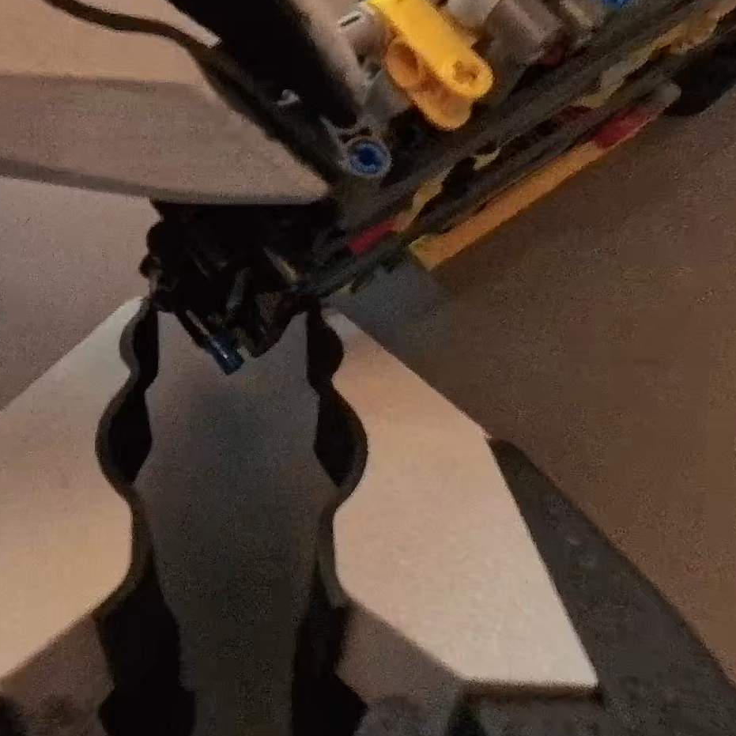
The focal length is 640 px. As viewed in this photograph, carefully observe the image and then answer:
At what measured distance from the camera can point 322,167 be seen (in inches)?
3.75

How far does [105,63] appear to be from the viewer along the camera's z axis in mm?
60

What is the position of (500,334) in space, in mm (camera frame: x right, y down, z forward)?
(36, -10, 201)

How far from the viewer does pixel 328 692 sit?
0.501ft

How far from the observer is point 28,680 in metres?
0.057

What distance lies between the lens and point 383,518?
0.271ft

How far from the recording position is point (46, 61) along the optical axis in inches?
2.26

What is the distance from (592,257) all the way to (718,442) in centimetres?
6.6

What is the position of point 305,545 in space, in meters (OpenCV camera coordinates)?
(-0.018, 0.046, 0.162)

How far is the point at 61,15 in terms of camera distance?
58 mm

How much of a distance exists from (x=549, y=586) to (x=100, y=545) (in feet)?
0.172

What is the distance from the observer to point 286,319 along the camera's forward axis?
0.406 feet

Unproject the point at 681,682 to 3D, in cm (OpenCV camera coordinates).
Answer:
(2.9, 3.1, 7.0)

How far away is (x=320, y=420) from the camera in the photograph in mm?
111
